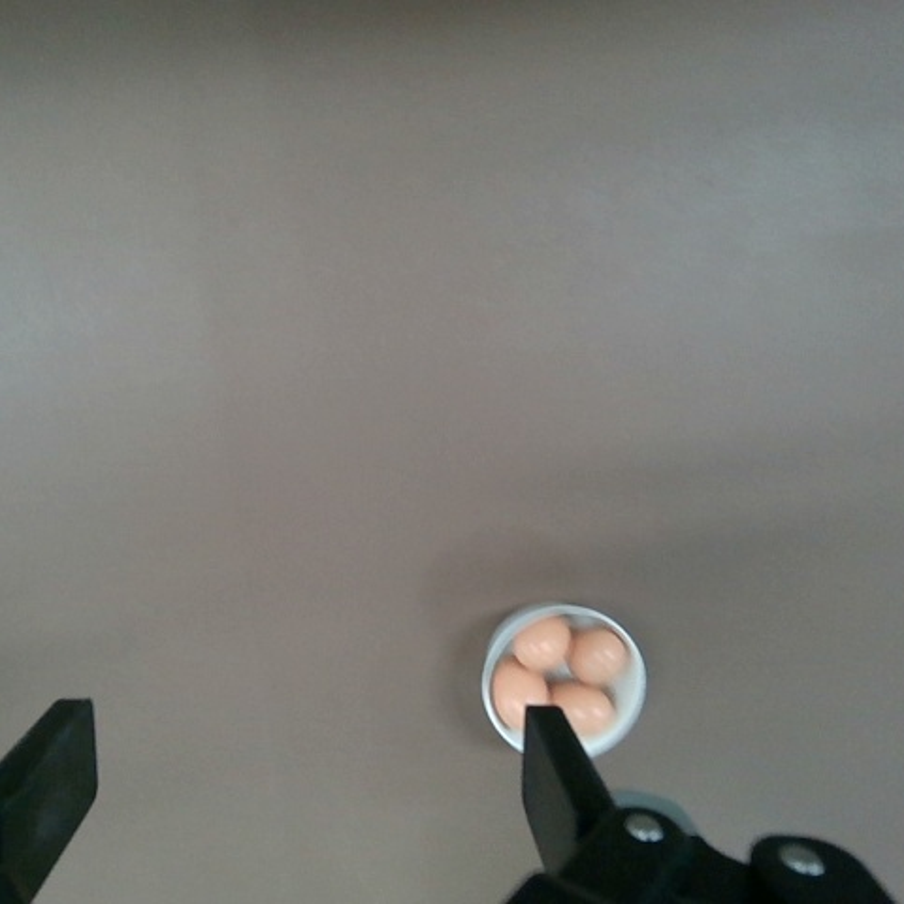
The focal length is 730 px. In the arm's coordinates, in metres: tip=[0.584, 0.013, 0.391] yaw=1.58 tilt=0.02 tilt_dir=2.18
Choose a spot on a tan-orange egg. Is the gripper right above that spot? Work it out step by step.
Tan-orange egg: pixel (596, 654)
Where the gripper would land: (335, 480)
Gap right in the image: about 0.190 m
Gap up in the image: about -0.126 m
Image right, in the arm's axes = (cos(yaw), sin(yaw)) = (cos(1.58), sin(1.58)) = (-0.009, 1.000)
Image up, in the arm's axes = (-sin(yaw), cos(yaw)) = (-1.000, -0.009)
Move = gap right * image right + gap up * image up = 0.190 * (-0.009, 1.000) + (-0.126) * (-1.000, -0.009) = (0.124, 0.191) m
Goal = tip + move = (0.584, 0.013) + (0.124, 0.191) = (0.708, 0.204) m
Distance to move = sqrt(0.124^2 + 0.191^2) = 0.228 m
Lined up (within 0.02 m)? 0.228 >= 0.02, so no
